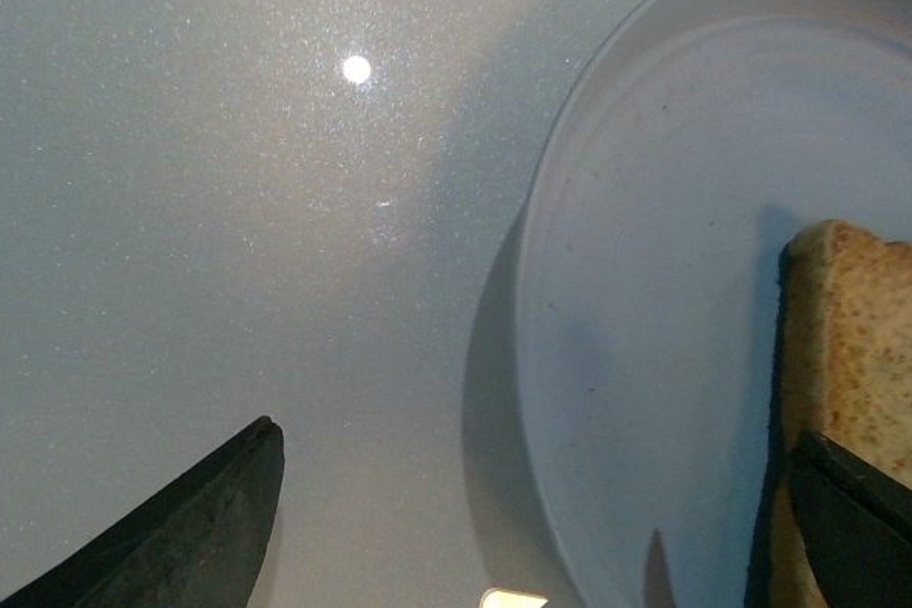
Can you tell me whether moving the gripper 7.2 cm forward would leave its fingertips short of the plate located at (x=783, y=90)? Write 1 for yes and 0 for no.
1

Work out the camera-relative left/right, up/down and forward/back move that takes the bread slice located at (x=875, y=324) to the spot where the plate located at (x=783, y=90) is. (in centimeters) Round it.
left 1 / up 6 / forward 3

